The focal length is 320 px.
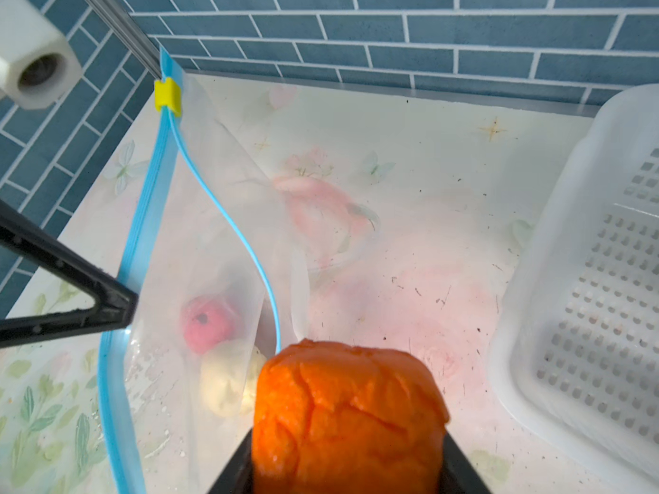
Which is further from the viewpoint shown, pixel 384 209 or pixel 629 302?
pixel 384 209

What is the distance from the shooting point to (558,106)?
0.39m

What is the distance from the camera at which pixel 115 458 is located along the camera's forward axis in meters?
0.14

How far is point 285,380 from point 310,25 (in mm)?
513

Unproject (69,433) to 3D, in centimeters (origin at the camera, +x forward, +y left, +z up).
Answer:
(42.8, 34.2, -23.0)

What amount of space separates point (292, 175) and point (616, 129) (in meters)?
0.36

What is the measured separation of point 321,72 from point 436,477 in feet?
1.88

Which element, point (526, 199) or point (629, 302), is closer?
point (629, 302)

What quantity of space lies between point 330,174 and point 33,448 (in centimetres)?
52.8

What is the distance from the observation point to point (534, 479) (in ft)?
0.84

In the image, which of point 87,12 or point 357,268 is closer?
point 357,268

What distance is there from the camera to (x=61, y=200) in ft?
2.08

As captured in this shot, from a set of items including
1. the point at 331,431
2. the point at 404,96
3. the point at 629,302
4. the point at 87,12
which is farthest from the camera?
the point at 87,12

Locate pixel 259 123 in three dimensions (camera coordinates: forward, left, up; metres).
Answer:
(0.537, 0.113, 0.189)

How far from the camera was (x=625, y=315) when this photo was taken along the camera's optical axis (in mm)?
280

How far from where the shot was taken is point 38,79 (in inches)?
5.39

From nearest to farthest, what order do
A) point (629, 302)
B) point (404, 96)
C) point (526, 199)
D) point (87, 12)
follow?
point (629, 302) < point (526, 199) < point (404, 96) < point (87, 12)

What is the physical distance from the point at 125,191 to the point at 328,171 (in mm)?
383

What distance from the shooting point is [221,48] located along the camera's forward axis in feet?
1.98

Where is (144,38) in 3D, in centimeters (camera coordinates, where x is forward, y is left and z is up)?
(66.9, 36.7, 38.8)

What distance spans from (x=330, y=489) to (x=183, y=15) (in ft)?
2.31

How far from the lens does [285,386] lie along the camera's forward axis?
73mm

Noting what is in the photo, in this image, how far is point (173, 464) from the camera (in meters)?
0.36
